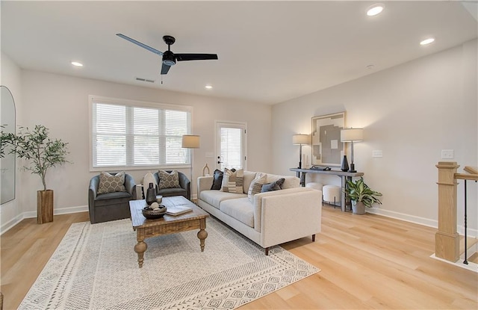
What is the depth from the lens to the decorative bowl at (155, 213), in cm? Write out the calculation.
Opposite edges: (141, 211), (167, 209)
Real span across the view: about 29.3 cm
Span in the image = sqrt((167 - 141)^2 + (211 - 209)^2) = 26 px
Focal length: about 220 px
Depth = focal length * real span / span in the image = 220 * 29.3 / 26 = 247.9 cm
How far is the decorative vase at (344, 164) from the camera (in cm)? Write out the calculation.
Opposite edges: (345, 155), (344, 171)
Real span across the view: about 35.1 cm
Span in the image = sqrt((345 - 344)^2 + (171 - 155)^2) = 16 px
Depth = focal length * real span / span in the image = 220 * 35.1 / 16 = 482.6 cm
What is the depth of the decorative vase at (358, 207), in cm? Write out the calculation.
Opposite edges: (358, 201), (358, 214)
Real span across the view: about 26.1 cm
Span in the image = 214 - 201 = 13 px
Depth = focal length * real span / span in the image = 220 * 26.1 / 13 = 441.7 cm
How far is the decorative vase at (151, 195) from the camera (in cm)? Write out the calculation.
Opposite edges: (150, 182), (150, 205)
Real span across the view: about 28.9 cm
Span in the image = 205 - 182 = 23 px
Depth = focal length * real span / span in the image = 220 * 28.9 / 23 = 276.4 cm
